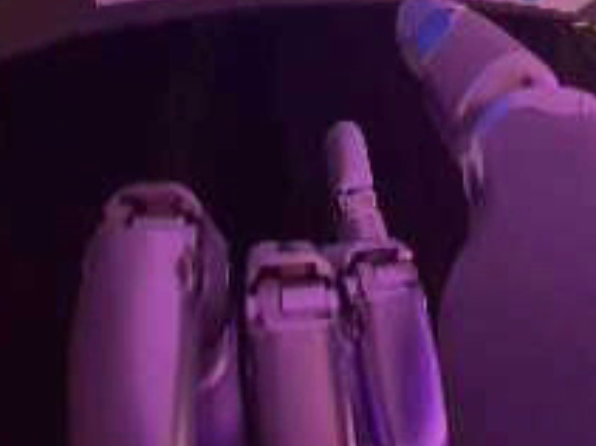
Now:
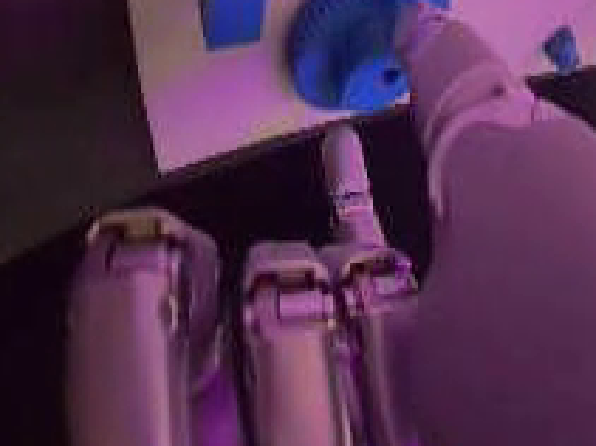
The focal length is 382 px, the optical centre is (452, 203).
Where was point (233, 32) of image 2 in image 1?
out of view
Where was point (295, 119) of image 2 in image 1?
out of view
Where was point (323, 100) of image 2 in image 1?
out of view
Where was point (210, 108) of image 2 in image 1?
out of view
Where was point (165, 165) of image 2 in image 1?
out of view
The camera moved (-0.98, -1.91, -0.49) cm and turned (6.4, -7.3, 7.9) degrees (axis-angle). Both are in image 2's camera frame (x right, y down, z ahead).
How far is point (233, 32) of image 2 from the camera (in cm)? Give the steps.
Same point in image 1: out of view, so can't triangulate
Depth ≈ 6.8 cm
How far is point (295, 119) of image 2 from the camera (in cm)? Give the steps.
Same point in image 1: out of view, so can't triangulate
Depth ≈ 15.5 cm
